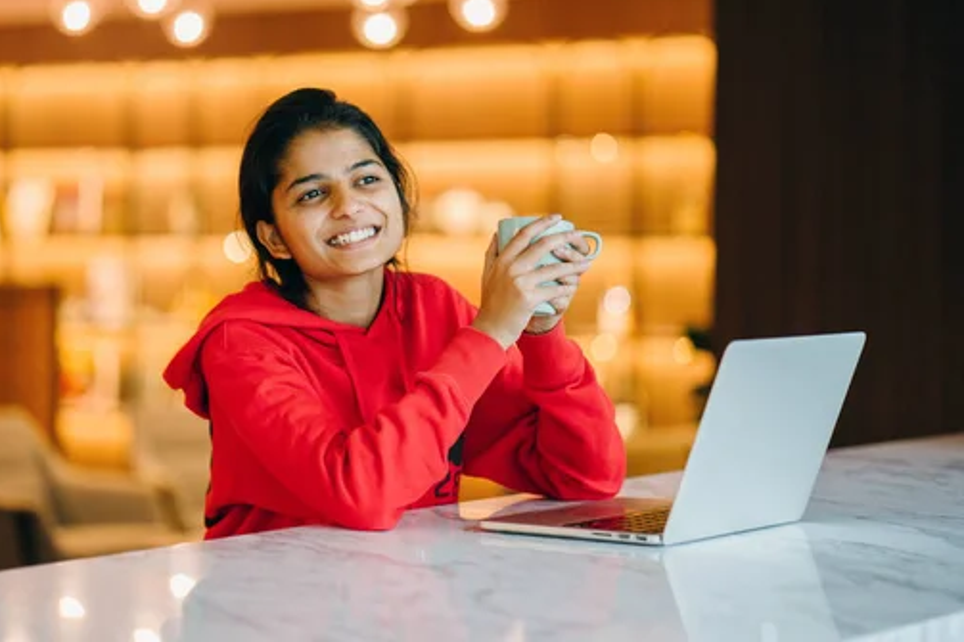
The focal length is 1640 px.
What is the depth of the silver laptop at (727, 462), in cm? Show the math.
Edge pixels: (479, 527), (865, 334)
Real span ≈ 42.6 cm
Apparent span = √((865 - 479)² + (527 - 334)²) = 432 px
Depth = focal length × real span / apparent span = 1640 × 42.6 / 432 = 161.7 cm
